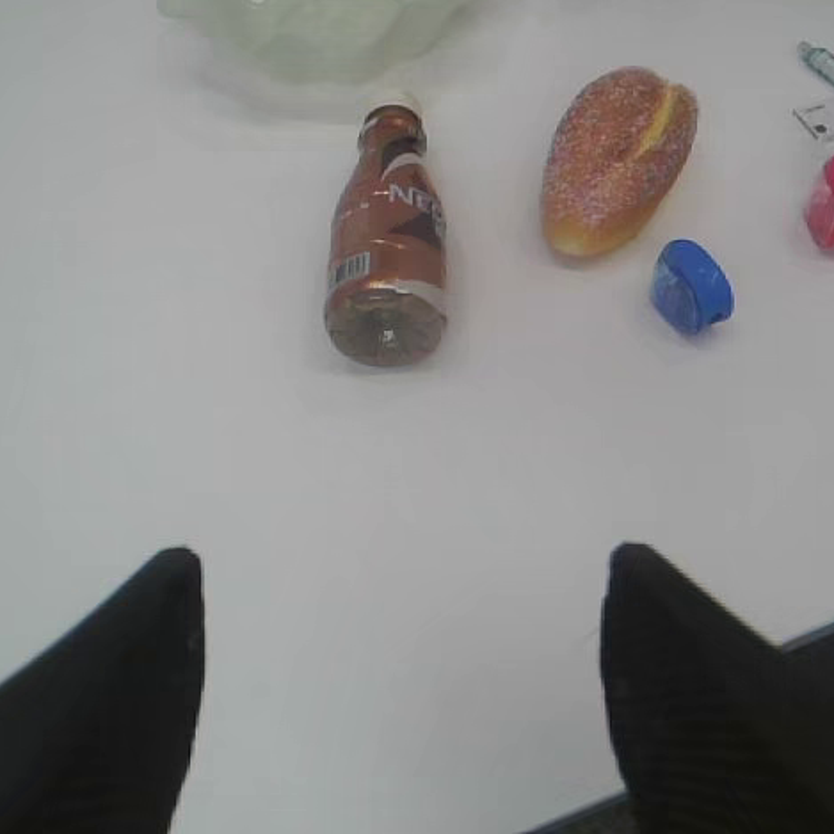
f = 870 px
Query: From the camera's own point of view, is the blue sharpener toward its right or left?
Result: right
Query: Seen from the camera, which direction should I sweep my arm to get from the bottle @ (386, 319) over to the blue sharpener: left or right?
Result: right
